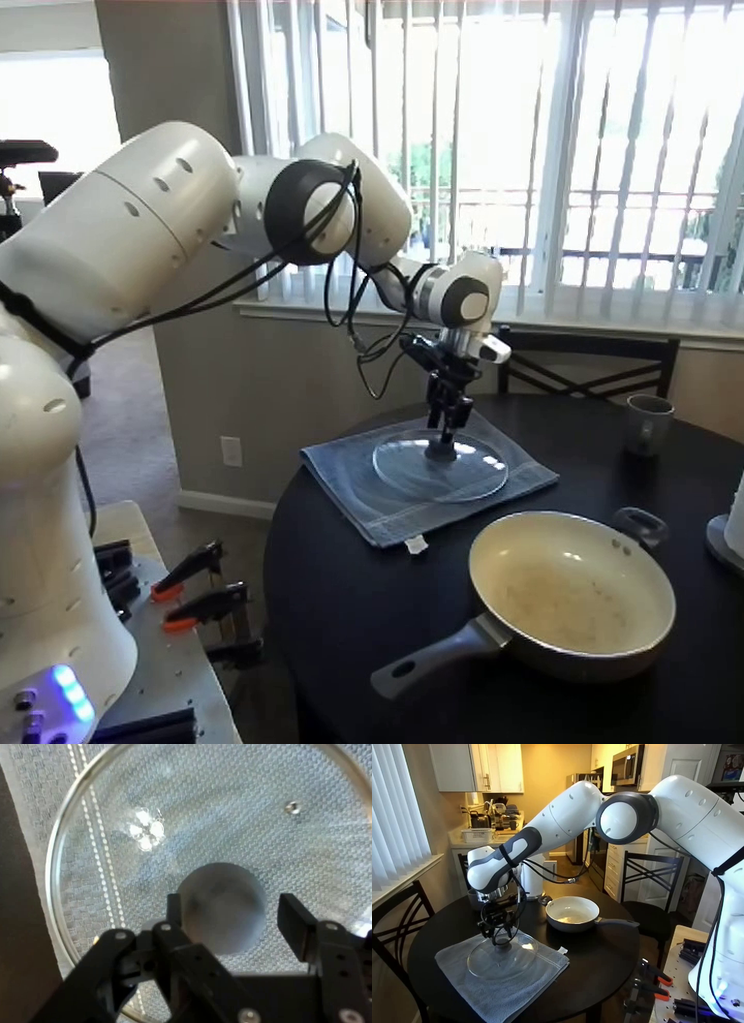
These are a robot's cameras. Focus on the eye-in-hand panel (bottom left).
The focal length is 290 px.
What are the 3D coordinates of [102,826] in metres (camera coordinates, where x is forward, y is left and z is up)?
(0.233, 0.068, 0.047)

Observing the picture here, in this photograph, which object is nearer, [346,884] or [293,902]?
[293,902]

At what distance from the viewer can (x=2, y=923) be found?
0.26m

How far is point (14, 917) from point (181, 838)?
0.17m

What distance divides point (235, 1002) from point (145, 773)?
0.19m

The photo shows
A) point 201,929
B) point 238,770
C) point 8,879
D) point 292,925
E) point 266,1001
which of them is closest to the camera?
point 266,1001

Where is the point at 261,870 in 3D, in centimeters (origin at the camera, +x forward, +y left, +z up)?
(23.6, -6.1, 1.1)

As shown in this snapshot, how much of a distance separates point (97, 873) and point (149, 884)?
0.145ft

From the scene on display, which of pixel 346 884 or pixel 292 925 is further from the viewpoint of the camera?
pixel 346 884

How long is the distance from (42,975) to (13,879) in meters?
0.09

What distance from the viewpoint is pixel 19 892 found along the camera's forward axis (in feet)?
0.83

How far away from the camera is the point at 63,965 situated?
24.8 centimetres

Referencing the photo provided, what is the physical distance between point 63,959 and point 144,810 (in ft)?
0.47

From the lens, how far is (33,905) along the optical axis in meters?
0.25

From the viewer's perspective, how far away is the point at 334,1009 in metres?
0.07

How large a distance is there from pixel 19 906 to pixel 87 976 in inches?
7.94

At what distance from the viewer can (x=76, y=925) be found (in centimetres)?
24.6

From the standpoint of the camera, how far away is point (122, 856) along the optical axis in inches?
9.33

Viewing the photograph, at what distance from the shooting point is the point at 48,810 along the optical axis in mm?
233

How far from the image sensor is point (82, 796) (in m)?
0.23

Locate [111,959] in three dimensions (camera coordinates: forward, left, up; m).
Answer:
(0.101, 0.026, -0.027)

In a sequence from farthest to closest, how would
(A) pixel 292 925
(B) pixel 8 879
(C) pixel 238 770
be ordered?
(B) pixel 8 879, (C) pixel 238 770, (A) pixel 292 925

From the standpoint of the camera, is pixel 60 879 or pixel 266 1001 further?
pixel 60 879
